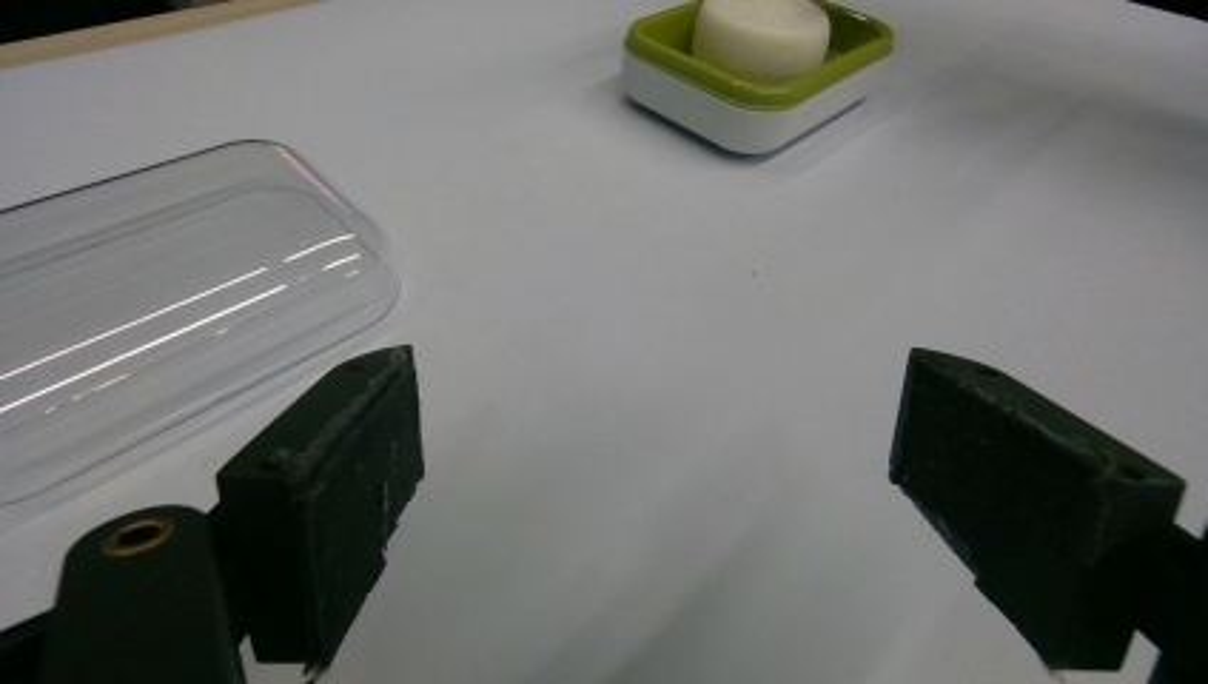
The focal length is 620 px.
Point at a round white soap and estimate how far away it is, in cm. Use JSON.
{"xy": [762, 38], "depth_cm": 28.0}
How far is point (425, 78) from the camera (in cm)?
32.1
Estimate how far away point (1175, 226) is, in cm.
29.1
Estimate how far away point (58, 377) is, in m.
0.18
